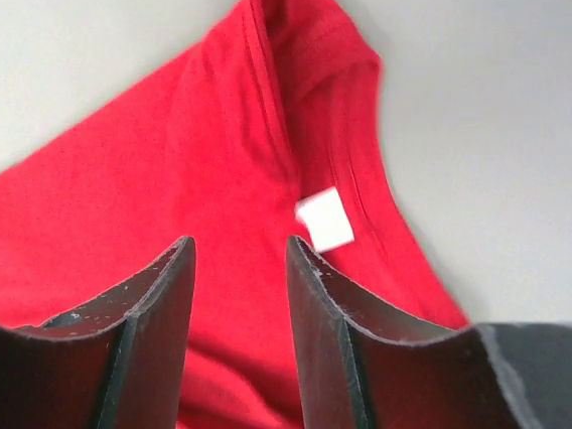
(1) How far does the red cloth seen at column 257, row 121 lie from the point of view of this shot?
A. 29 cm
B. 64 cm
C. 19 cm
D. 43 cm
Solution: C
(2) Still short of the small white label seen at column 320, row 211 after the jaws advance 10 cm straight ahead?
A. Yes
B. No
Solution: B
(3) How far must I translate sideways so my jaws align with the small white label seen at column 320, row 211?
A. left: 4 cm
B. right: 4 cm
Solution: B
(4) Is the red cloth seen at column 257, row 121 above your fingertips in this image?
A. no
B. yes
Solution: B
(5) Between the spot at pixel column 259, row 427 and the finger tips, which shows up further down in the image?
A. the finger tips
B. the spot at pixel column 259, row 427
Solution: B
